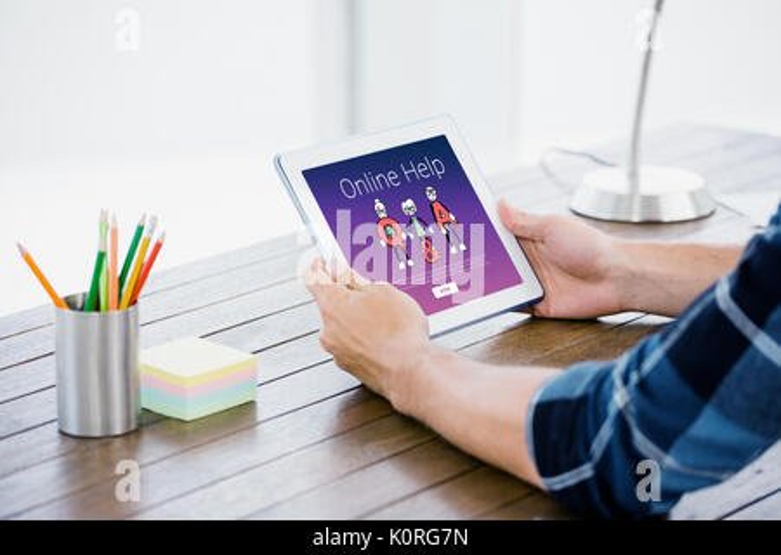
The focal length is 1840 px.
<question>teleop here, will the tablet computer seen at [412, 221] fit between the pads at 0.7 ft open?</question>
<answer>yes</answer>
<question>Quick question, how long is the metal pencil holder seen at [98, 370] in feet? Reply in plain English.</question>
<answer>It measures roughly 0.4 ft.</answer>
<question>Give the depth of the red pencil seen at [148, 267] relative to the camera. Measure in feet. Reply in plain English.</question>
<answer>Roughly 4.6 ft.</answer>
